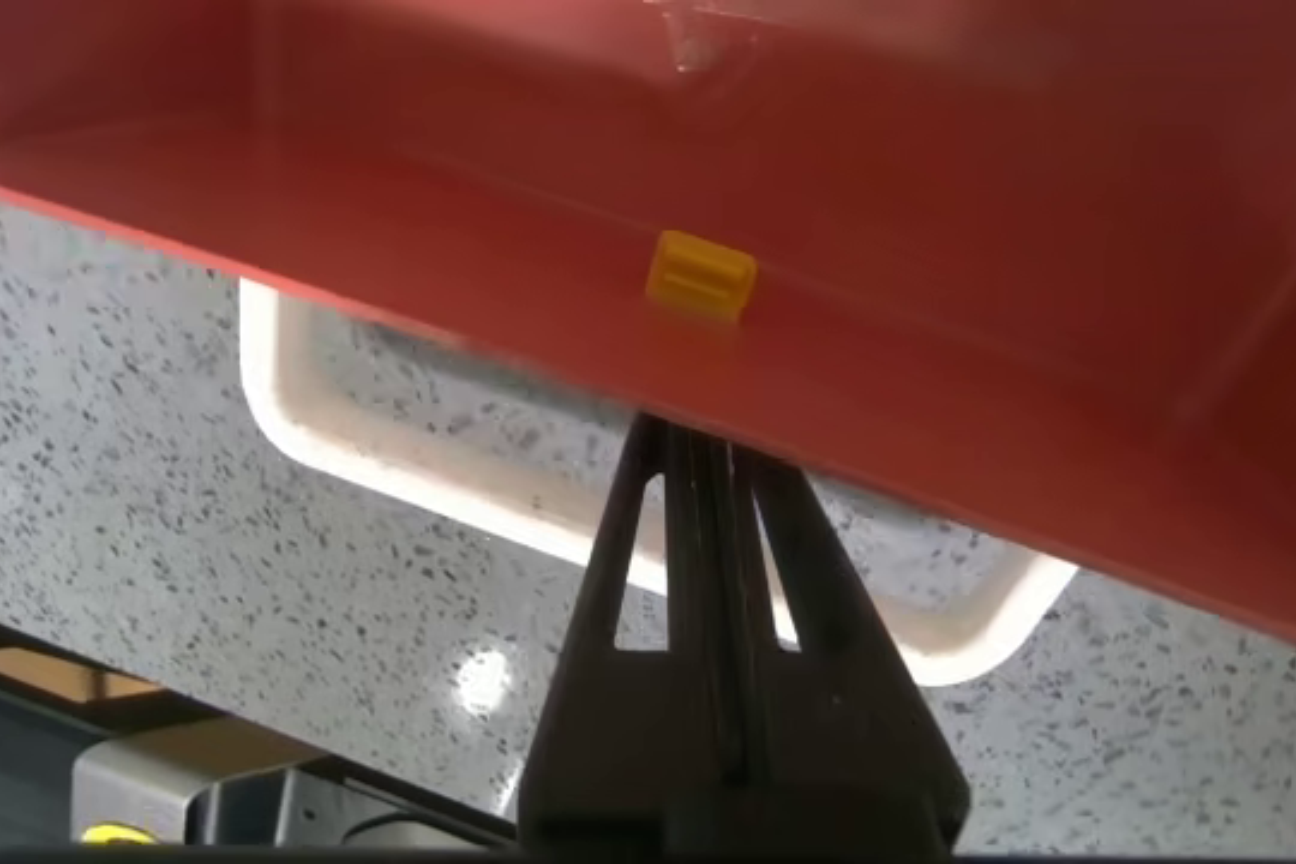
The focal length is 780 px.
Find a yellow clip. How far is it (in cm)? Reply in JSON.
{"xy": [704, 272], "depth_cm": 11.8}
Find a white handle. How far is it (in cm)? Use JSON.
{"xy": [517, 502], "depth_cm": 15.4}
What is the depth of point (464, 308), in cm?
9.9
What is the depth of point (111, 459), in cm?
21.1
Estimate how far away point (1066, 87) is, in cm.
13.0
